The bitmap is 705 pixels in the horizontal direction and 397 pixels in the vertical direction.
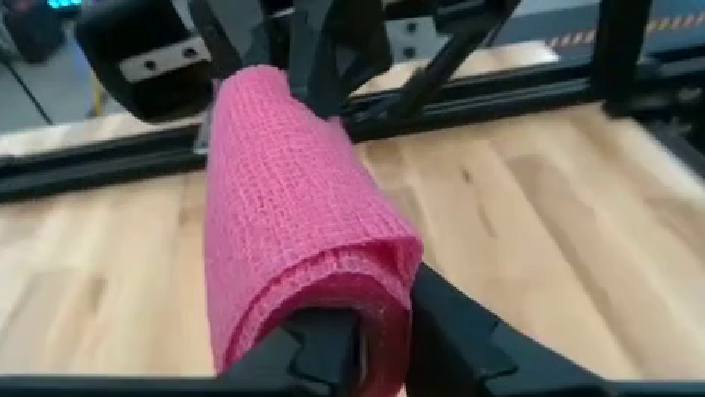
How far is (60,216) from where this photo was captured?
1.695ft

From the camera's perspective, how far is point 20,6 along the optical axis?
11.283 ft

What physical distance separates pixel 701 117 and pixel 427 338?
23.91 inches

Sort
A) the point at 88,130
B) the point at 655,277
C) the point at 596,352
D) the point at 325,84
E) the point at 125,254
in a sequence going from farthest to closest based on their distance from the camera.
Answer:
the point at 88,130 → the point at 125,254 → the point at 655,277 → the point at 596,352 → the point at 325,84

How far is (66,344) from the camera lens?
0.371 meters

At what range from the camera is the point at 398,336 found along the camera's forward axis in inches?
3.35

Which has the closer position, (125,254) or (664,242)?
(664,242)

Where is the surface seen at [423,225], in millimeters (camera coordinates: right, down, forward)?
(59, 23, 420)

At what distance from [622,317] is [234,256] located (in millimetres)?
310

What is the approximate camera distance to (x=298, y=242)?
83 mm

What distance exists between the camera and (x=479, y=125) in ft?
1.747

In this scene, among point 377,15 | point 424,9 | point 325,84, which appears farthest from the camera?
point 424,9

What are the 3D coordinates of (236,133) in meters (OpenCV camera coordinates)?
(-0.030, -0.017, 0.126)

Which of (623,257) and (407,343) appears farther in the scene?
(623,257)

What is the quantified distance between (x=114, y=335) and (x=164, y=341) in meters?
0.045

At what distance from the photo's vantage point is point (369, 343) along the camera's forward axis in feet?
0.274

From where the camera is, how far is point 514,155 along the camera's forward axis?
48.0 centimetres

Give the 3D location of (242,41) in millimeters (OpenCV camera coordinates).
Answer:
(-42, -59, 184)

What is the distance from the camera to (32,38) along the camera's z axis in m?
3.532

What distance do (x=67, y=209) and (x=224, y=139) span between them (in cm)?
48.5

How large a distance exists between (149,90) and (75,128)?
1.821 feet

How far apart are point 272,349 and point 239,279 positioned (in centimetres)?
2.3

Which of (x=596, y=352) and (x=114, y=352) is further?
(x=114, y=352)
